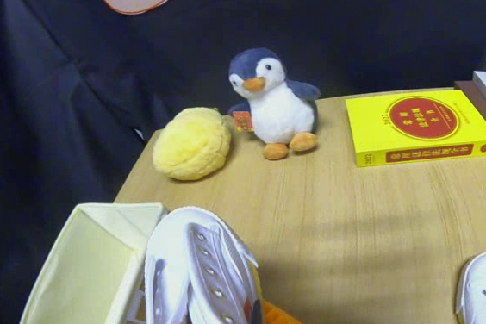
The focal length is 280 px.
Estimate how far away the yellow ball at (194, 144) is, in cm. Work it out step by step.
True size ≈ 14.7 cm
Edges: (157, 138), (229, 150)
Size in pixels = sqrt((229 - 157)^2 + (150 - 138)^2) = 73 px
Depth = focal length * true size / size in pixels = 280 * 14.7 / 73 = 56.4 cm
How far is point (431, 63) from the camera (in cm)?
51.5
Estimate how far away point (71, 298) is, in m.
0.351
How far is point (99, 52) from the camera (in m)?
0.799
